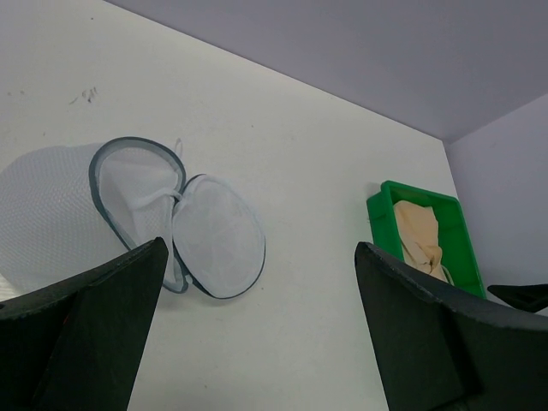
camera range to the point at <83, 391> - 8.7 centimeters
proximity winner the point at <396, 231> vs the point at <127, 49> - The point at <127, 49>
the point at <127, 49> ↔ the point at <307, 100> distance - 33.9 centimeters
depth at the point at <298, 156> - 60.5 centimeters
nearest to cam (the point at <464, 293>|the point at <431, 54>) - The point at <464, 293>
